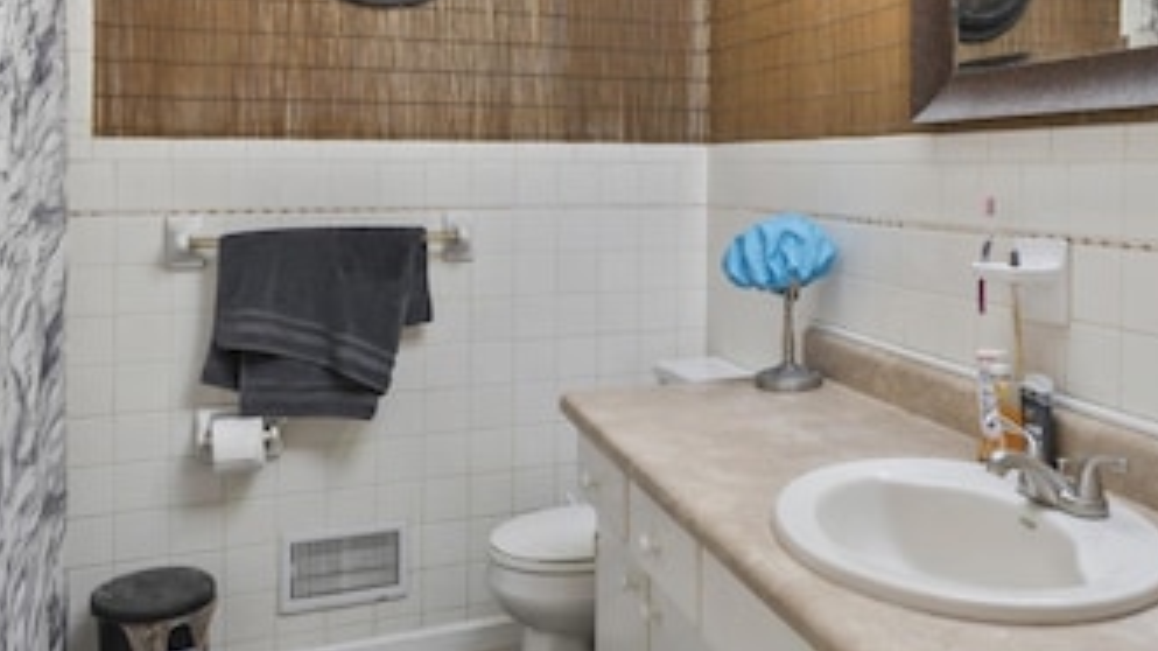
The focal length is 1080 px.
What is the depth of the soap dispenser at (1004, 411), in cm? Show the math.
Opposite edges: (996, 349), (1005, 454)
True span ≈ 15.6 cm
Span in the image = √((1005 − 996)² + (454 − 349)²) = 105 px
Depth = focal length × true span ÷ span in the image = 1080 × 15.6 ÷ 105 = 160.5 cm
